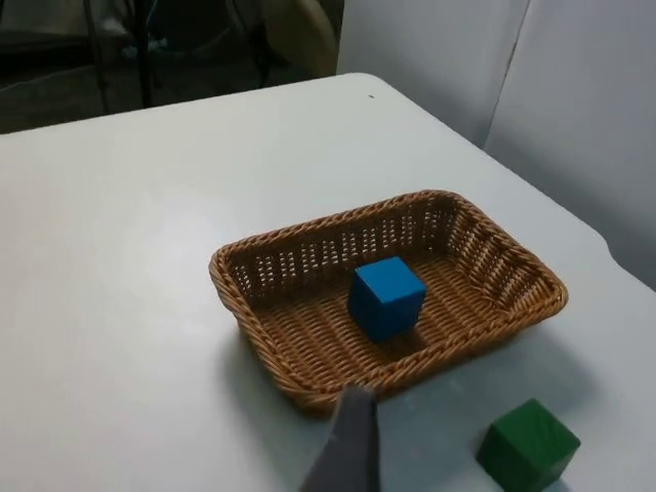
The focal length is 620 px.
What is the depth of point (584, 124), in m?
0.801
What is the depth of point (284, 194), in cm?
75.7
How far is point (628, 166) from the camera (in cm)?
76.4
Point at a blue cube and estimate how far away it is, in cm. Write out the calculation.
Location: (385, 296)
Opposite edges: (349, 312), (423, 283)
Span in the image = √((423 - 349)² + (312 - 283)²) = 79 px
Physical span ≈ 7.6 cm
Distance = focal length × physical span / span in the image = 620 × 7.6 / 79 = 59.6 cm
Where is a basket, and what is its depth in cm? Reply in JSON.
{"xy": [283, 279], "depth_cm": 60.9}
